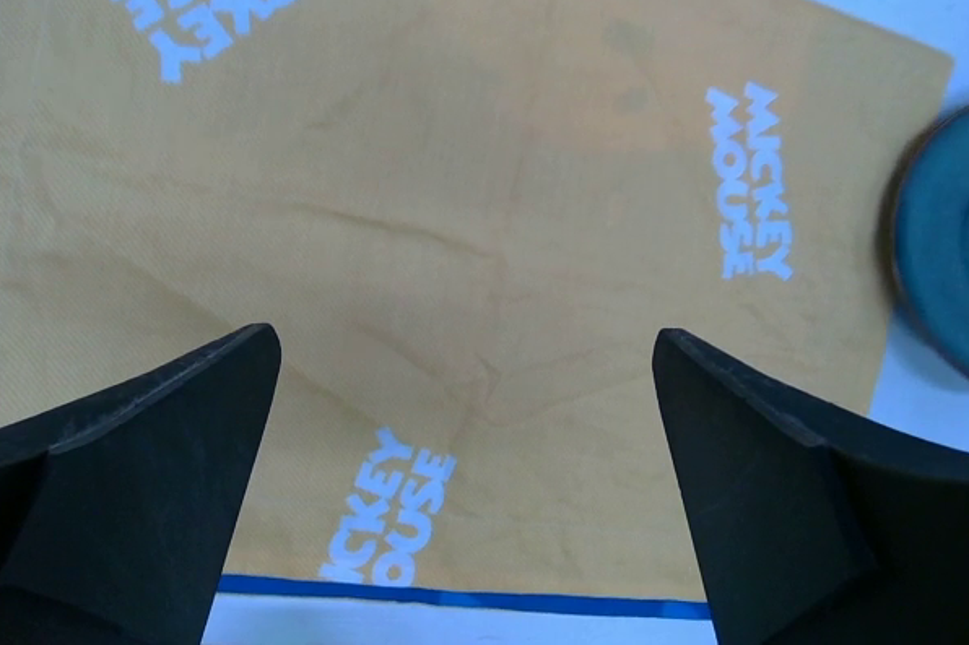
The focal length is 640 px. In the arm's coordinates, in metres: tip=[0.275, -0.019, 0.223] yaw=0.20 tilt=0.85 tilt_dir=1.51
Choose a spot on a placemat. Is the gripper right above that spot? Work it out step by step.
Placemat: pixel (464, 190)
Where the gripper would land: (373, 270)
Gap right in the picture ≈ 0.051 m
Gap up in the picture ≈ 0.044 m
Picture right, in the arm's axes = (cos(yaw), sin(yaw)) = (cos(0.20), sin(0.20)) = (0.980, 0.199)
Picture up, in the arm's axes = (-sin(yaw), cos(yaw)) = (-0.199, 0.980)
Move = gap right · picture right + gap up · picture up = 0.051 · (0.980, 0.199) + 0.044 · (-0.199, 0.980) = (0.041, 0.053) m
New position = tip + move = (0.275, -0.019) + (0.041, 0.053) = (0.316, 0.034) m
Length of the move = √(0.041² + 0.053²) = 0.067 m
Lined up (within 0.02 m)? 0.067 ≥ 0.02, so no
